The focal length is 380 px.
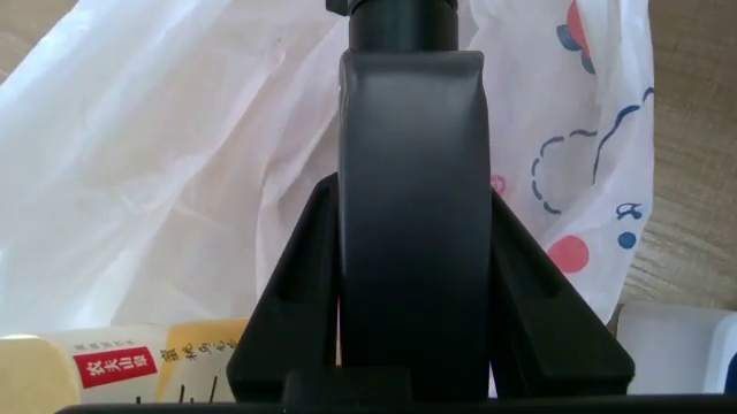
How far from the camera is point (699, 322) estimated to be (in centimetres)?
11.1

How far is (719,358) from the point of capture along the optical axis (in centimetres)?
9.7

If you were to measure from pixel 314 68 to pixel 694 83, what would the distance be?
0.600 feet

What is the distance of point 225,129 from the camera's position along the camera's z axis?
19.4 centimetres

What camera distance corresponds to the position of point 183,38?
16.6 centimetres

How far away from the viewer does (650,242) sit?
16.0 centimetres

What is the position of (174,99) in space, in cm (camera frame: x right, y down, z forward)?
(-8.8, -4.9, 17.4)

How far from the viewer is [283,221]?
0.196 metres

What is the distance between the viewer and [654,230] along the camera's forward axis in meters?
0.161

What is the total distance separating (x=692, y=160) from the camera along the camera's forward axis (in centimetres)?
16.4

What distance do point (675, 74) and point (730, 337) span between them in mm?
136

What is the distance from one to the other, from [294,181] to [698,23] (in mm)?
214

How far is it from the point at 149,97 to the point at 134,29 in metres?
0.027

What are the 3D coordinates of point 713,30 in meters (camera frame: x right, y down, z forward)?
(0.167, -0.084, 0.178)

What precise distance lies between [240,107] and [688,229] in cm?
21.4

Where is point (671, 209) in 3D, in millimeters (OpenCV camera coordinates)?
(134, 2, 161)

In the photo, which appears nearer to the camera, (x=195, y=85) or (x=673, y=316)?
(x=673, y=316)

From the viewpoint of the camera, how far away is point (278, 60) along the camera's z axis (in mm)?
194

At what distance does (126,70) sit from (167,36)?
2.3cm

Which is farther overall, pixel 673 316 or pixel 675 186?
pixel 675 186

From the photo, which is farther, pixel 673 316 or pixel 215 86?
pixel 215 86
